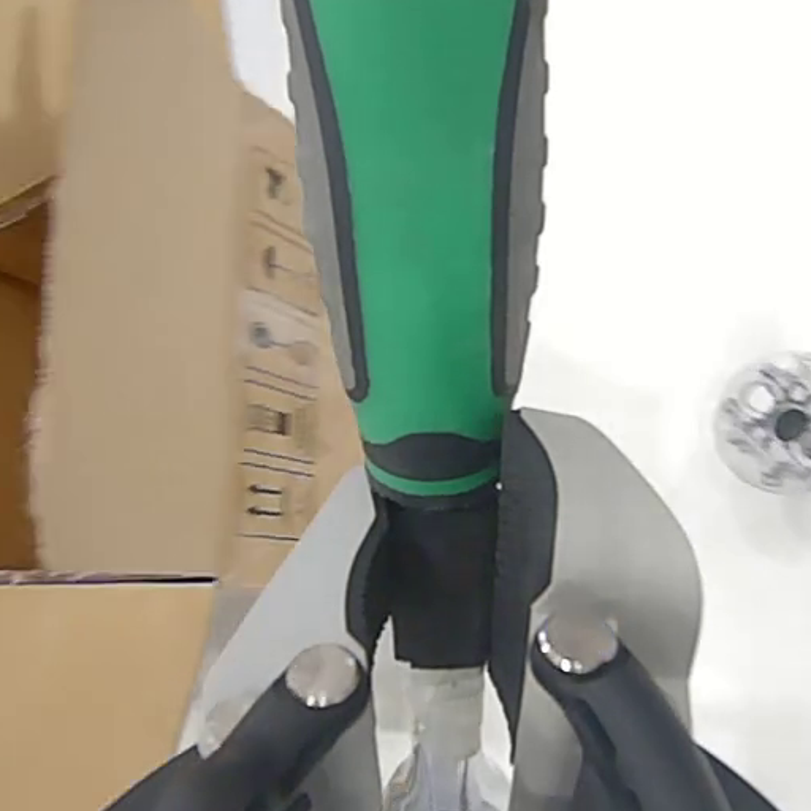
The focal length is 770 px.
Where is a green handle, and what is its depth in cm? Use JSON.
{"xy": [415, 10], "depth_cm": 7.3}
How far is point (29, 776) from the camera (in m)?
0.342
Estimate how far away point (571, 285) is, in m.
0.434
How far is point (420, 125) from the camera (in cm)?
7.9
